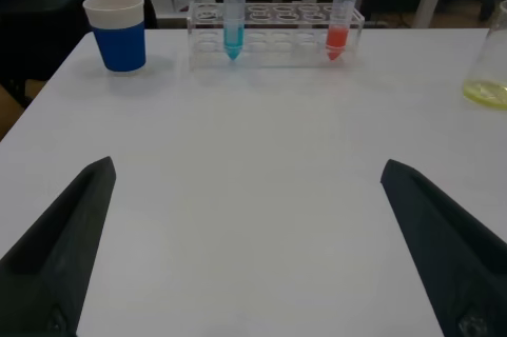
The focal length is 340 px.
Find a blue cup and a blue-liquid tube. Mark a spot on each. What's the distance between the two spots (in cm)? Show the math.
Blue cup: pixel (114, 11), depth ~ 41.2 cm
Blue-liquid tube: pixel (231, 37), depth ~ 47.0 cm
Difference across the image ~ 14.4 cm
Depth difference = 47.0 - 41.2 = 5.8 cm
Straight-line distance = sqrt(difference across the image**2 + depth difference**2) = sqrt(14.4**2 + 5.8**2) = 15.5 cm
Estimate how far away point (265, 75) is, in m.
0.483
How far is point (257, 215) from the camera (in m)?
0.296
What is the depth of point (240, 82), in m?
0.468
